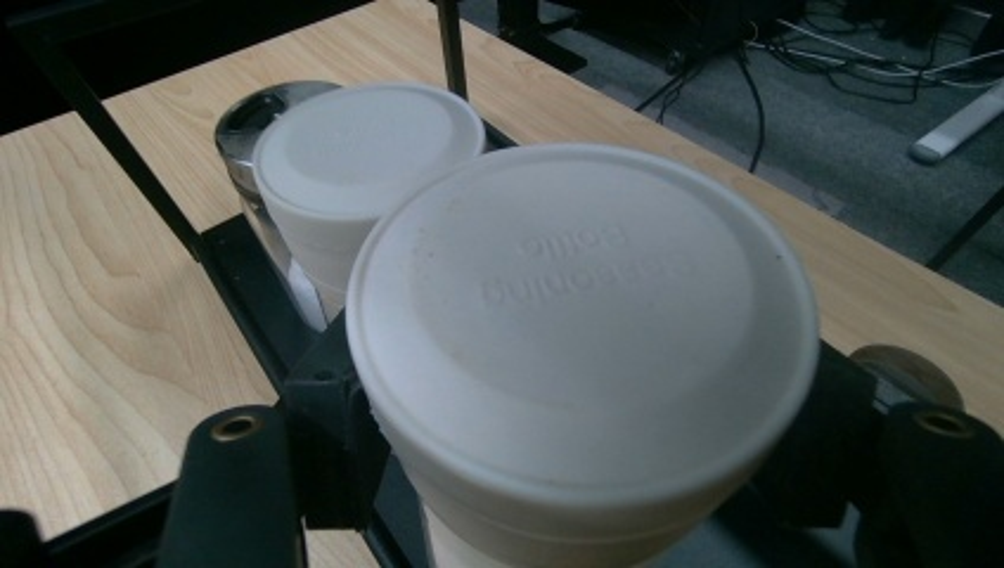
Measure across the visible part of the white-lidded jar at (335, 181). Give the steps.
Real span ≈ 5.4 cm
Endpoints: (285, 239), (422, 85)
Span in pixels = √((422 - 285)² + (239 - 85)²) = 206 px
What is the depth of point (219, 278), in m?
0.271
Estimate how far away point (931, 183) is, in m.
1.278
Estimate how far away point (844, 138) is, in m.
1.409
